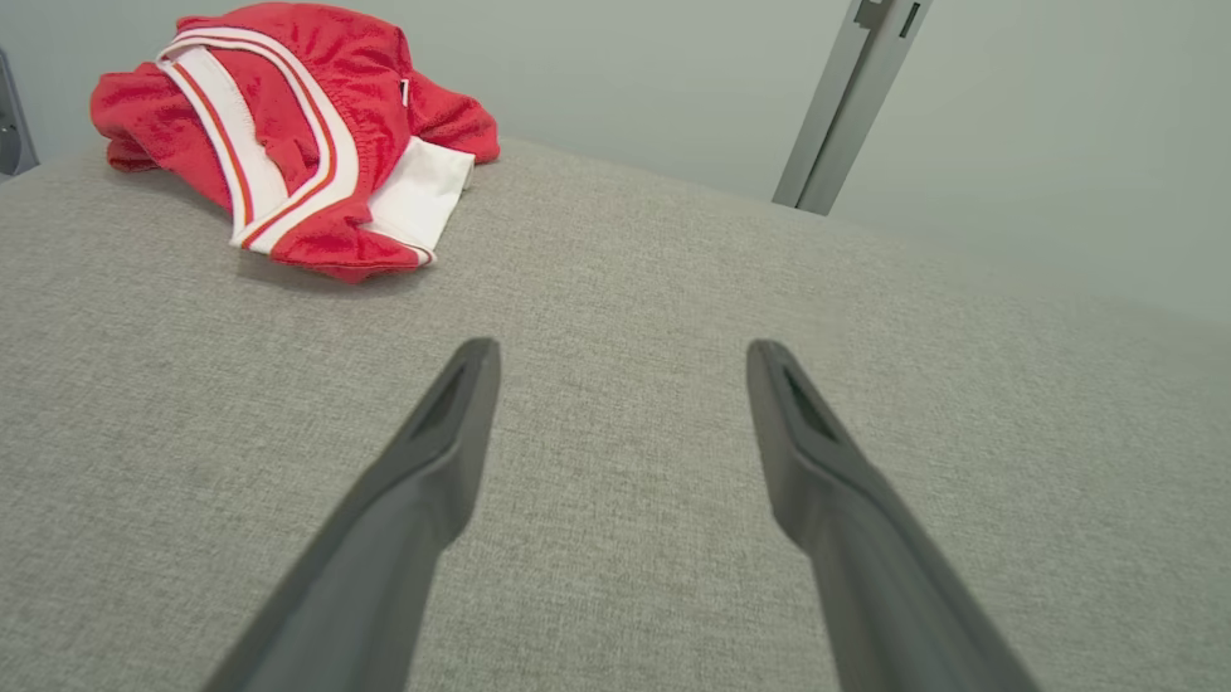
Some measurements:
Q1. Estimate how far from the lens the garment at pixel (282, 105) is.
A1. 30.9 cm

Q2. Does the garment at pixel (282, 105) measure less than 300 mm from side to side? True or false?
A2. true

